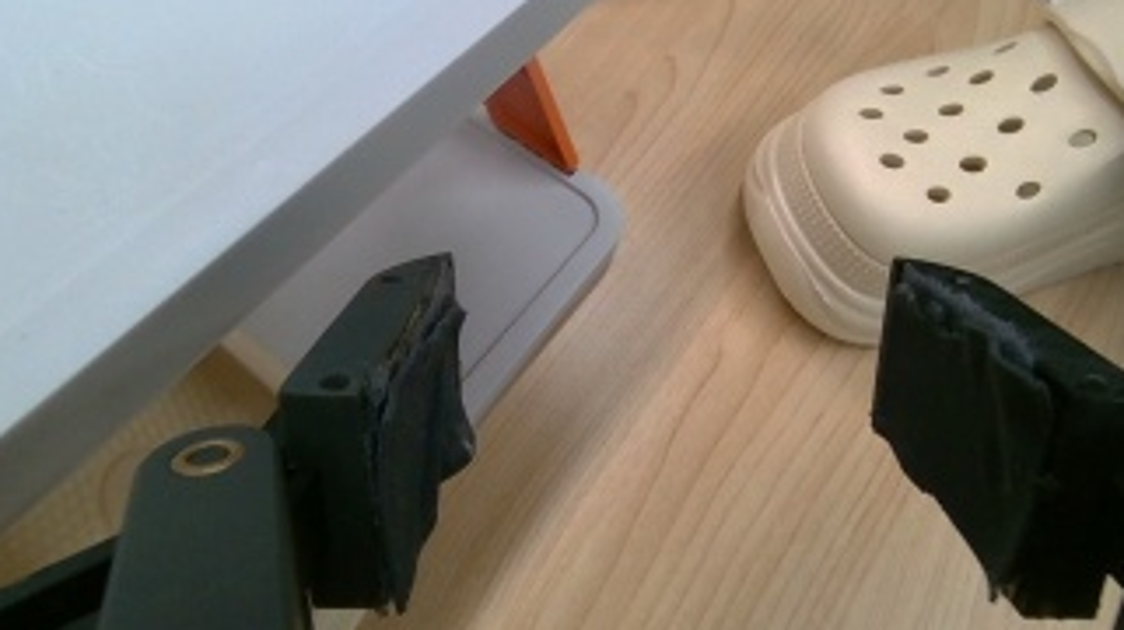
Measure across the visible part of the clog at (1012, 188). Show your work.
Physical size ≈ 10.5 cm
Endpoints: (959, 49), (1050, 284)
Size in the image = √((1050 − 959)² + (284 − 49)²) = 252 px
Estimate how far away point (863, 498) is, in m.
0.265
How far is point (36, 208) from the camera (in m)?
0.077
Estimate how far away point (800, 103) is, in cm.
36.0
